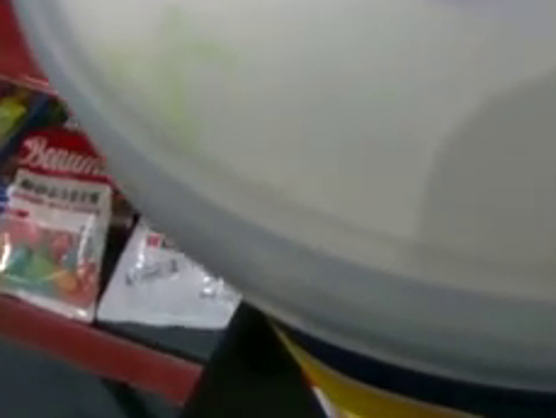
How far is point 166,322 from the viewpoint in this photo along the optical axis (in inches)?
28.71

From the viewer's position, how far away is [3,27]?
36.0 centimetres

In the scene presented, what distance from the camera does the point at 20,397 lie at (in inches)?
46.13

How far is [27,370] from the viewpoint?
3.894 ft

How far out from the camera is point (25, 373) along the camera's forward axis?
1.185 metres

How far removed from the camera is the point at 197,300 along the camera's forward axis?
72.4cm
